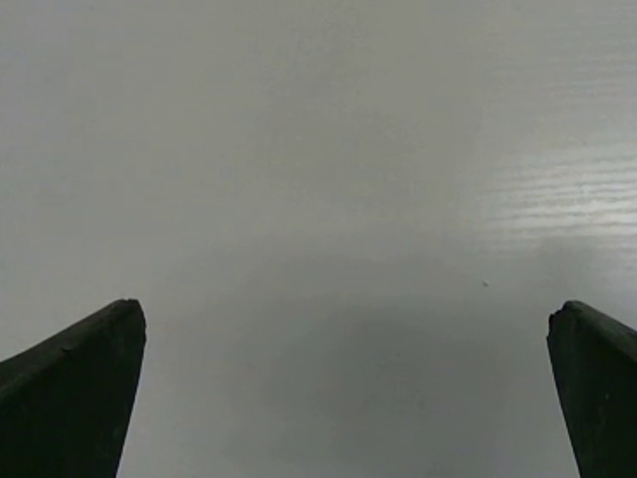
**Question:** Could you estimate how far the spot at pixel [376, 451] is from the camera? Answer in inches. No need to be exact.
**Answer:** roughly 12 in

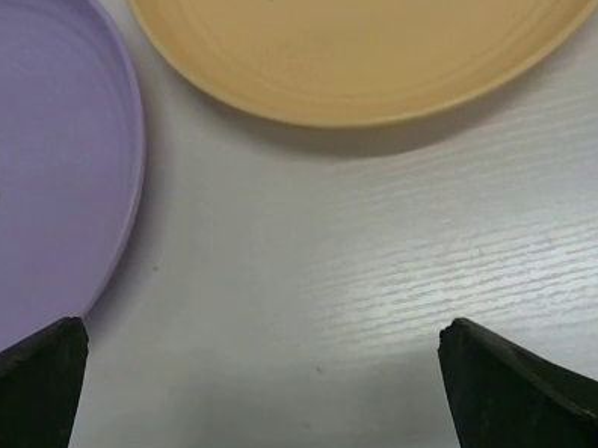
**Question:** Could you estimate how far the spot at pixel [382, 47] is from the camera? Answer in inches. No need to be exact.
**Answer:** roughly 9 in

